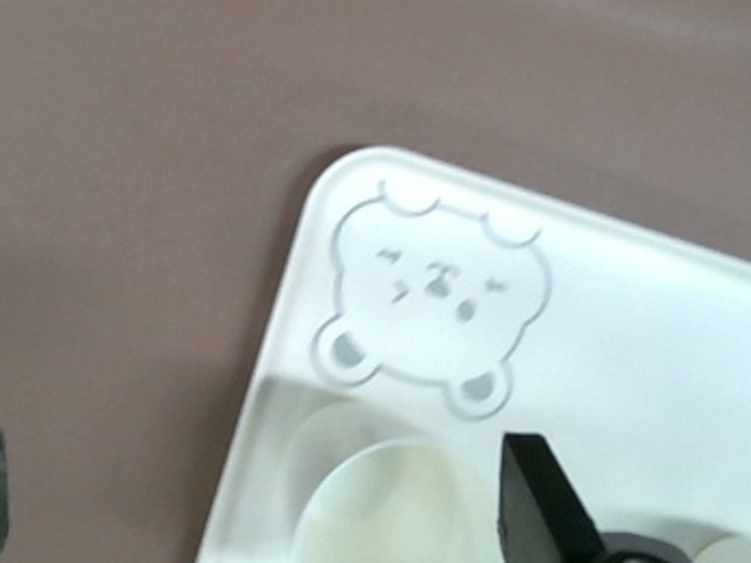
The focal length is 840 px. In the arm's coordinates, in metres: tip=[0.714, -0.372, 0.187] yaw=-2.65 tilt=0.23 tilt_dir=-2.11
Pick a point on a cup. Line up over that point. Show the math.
Cup: at (394, 542)
Where the gripper would land: (193, 325)
Error right in the picture ≈ 0.082 m
Error up in the picture ≈ -0.094 m
Picture right, in the arm's axes = (cos(yaw), sin(yaw)) = (cos(-2.65), sin(-2.65)) = (-0.882, -0.472)
Picture up, in the arm's axes = (-sin(yaw), cos(yaw)) = (0.472, -0.882)
Move = error right × picture right + error up × picture up = 0.082 × (-0.882, -0.472) + (-0.094) × (0.472, -0.882) = (-0.117, 0.044) m
Target = tip + move = (0.714, -0.372) + (-0.117, 0.044) = (0.597, -0.328) m
Distance to move = √((-0.117)² + 0.044²) = 0.125 m
Lined up already (within 0.02 m)? 0.125 ≥ 0.02, so no
